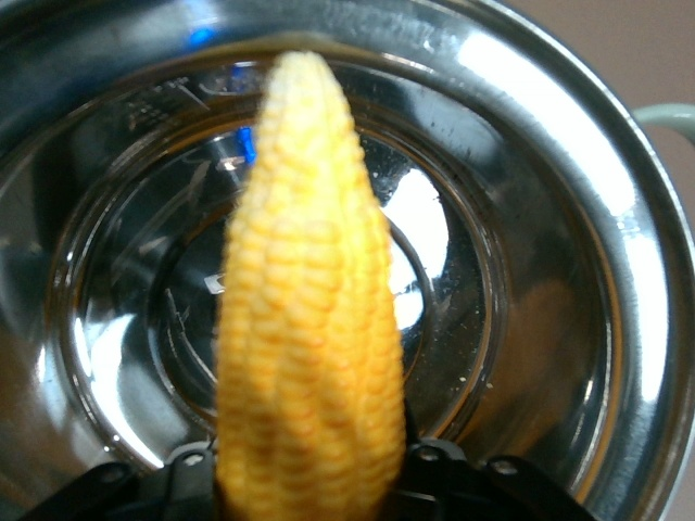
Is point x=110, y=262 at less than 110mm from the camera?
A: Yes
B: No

B

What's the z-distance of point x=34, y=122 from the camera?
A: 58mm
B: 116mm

B

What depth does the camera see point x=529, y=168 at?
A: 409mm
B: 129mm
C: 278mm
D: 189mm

B

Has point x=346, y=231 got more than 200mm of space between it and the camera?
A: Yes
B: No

B

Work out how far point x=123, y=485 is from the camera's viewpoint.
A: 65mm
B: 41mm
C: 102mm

C

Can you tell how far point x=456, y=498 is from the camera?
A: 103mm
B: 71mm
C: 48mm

A

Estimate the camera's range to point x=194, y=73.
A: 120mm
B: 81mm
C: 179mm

A

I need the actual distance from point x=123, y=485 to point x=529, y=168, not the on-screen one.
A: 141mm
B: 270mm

A

